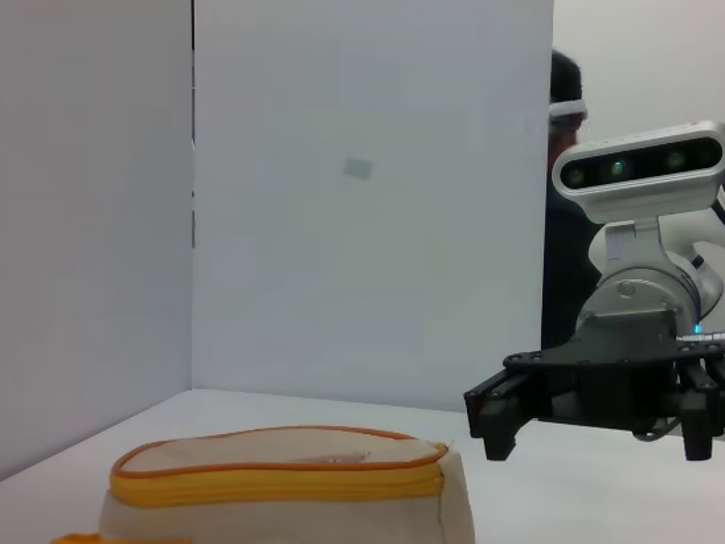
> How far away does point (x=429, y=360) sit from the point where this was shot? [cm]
Around 91.7 cm.
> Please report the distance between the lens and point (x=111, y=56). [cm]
Around 80.8 cm.
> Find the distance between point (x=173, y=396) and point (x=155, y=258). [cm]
Around 16.9 cm.
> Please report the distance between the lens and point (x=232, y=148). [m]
Around 0.958 m.
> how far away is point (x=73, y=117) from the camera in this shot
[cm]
Around 75.0 cm.
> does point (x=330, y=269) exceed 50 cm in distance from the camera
Yes.
